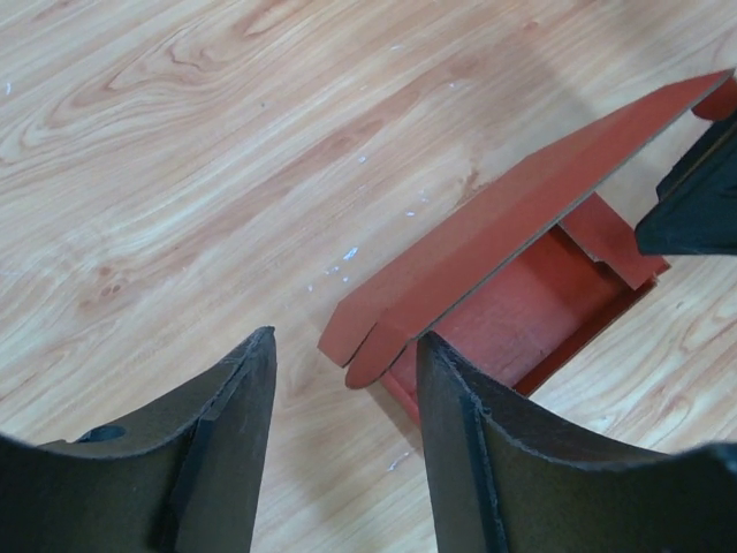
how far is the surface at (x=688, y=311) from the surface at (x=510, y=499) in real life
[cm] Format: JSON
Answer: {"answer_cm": 23.6}
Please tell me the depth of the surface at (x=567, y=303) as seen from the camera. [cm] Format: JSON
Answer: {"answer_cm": 24.9}
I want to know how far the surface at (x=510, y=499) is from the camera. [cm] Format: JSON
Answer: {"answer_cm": 6.4}
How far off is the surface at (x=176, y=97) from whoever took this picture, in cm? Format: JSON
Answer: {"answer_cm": 27.6}
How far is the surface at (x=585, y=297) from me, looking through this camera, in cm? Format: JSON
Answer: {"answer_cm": 24.9}
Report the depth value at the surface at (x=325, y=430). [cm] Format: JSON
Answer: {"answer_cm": 23.1}
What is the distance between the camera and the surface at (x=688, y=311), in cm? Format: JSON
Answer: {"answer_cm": 25.3}
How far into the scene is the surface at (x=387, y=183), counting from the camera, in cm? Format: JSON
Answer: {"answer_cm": 26.6}
